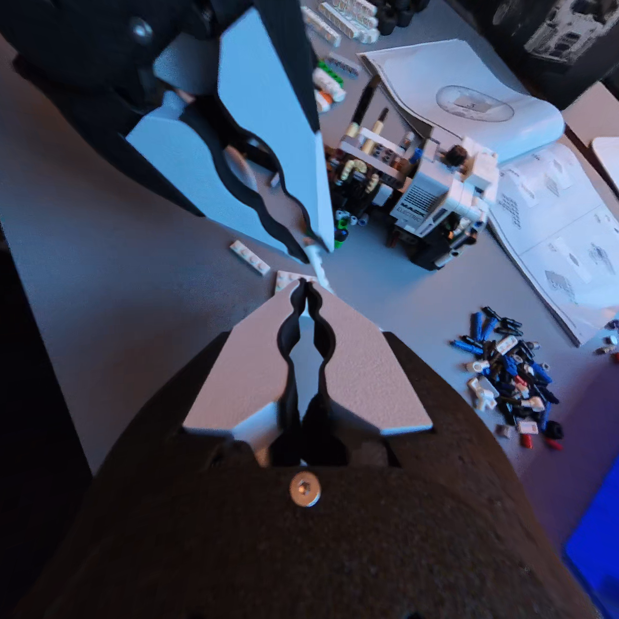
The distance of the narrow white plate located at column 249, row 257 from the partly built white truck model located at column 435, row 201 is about 0.134 meters.
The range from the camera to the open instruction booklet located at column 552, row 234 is 0.271 meters.
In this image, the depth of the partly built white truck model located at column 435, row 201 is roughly 0.174 meters.
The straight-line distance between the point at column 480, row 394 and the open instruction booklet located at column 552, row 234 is 0.204 meters.
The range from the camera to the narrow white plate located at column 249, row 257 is 0.191 meters.
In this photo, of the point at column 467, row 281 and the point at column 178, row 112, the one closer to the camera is the point at column 178, row 112.
